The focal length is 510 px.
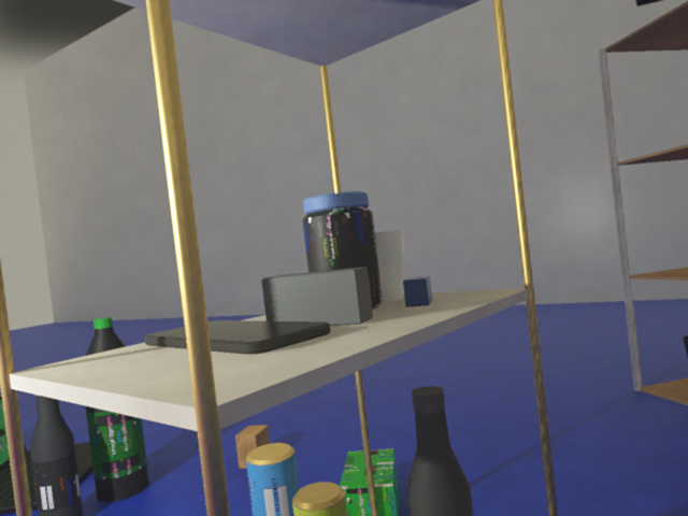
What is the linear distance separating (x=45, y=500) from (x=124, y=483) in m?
0.129

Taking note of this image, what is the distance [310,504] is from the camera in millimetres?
491

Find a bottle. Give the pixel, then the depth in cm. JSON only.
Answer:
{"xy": [54, 462], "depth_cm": 77.8}

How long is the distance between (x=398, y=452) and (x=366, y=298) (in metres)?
0.622

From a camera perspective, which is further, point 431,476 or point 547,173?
point 547,173

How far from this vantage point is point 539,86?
8.230 feet

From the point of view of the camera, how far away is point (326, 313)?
417mm

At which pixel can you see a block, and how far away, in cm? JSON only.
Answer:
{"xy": [417, 291], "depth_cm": 47.8}

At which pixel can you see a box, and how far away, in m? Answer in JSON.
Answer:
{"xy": [382, 483], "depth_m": 0.689}

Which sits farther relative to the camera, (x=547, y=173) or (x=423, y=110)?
(x=423, y=110)

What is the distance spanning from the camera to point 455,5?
0.535 m

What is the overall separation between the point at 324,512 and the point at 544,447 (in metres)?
0.232

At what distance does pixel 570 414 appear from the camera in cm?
103.5

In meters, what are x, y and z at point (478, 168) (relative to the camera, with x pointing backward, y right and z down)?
(-2.696, 0.714, -0.475)

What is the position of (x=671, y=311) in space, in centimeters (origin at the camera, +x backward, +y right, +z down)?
(-200.2, 128.7, 20.9)

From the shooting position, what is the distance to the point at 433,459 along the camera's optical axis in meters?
0.469

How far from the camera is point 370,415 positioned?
1170 millimetres

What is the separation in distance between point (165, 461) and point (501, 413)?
70.5cm

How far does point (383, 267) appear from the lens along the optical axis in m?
0.540
